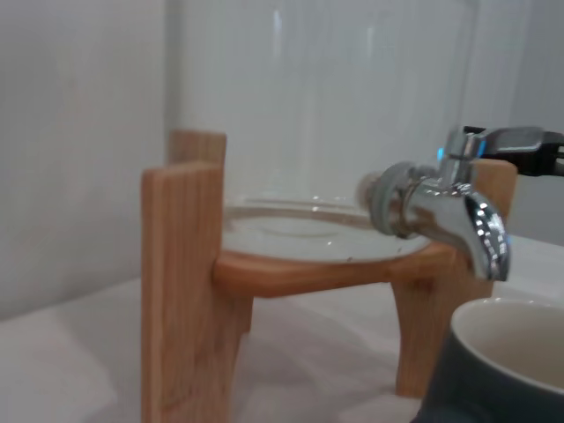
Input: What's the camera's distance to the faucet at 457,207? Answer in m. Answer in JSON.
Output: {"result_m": 0.205}
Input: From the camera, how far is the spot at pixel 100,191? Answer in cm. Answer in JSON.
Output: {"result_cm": 42.7}
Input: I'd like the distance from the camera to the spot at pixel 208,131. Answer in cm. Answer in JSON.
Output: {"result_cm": 23.1}
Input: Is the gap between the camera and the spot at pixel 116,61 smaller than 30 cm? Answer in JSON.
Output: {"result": false}
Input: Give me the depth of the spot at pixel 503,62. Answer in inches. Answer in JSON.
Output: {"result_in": 36.3}
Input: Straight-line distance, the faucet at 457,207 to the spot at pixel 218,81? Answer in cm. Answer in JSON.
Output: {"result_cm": 10.9}
